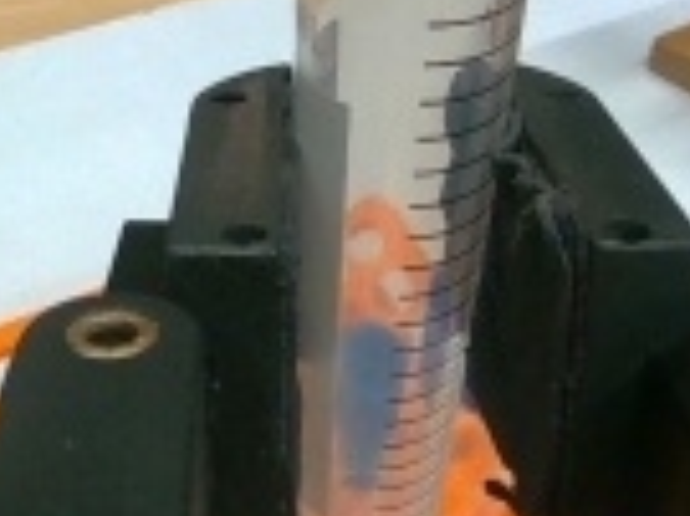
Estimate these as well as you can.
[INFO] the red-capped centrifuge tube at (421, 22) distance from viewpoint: 6.6 centimetres
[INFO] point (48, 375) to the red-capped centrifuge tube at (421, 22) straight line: 3.0 centimetres
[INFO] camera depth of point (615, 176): 7.7 centimetres
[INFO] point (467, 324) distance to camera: 8.8 centimetres
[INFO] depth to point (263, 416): 7.8 centimetres
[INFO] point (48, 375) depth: 6.5 centimetres
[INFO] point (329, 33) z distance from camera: 6.8 centimetres
